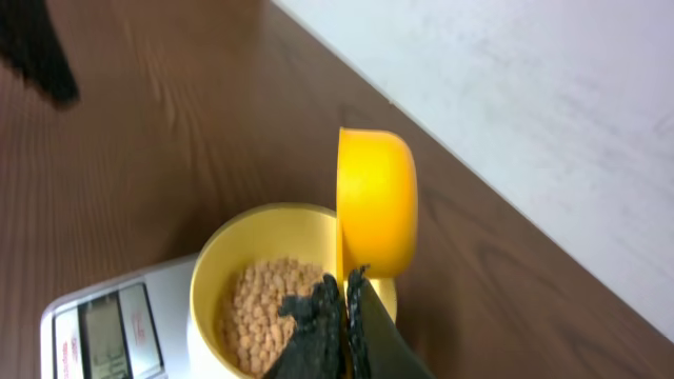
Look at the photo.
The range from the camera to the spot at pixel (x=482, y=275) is 13.7 in.
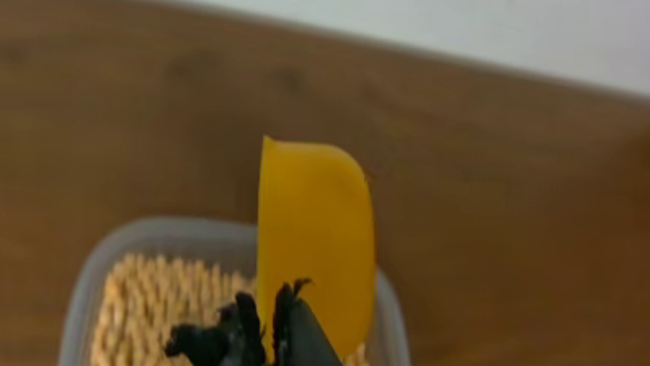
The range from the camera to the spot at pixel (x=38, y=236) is 12.1 in.
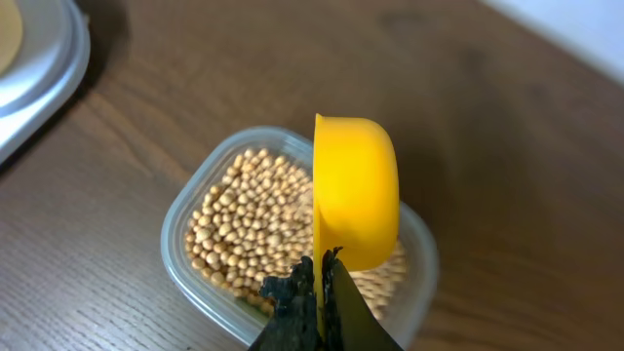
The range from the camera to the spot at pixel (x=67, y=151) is 10.3 in.
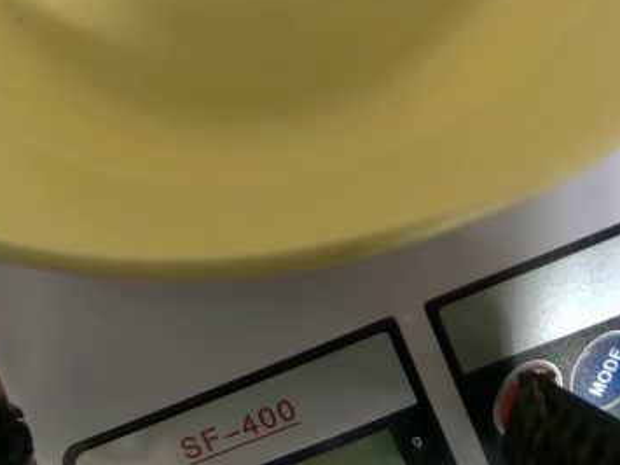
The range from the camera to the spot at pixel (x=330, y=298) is 4.0 in.
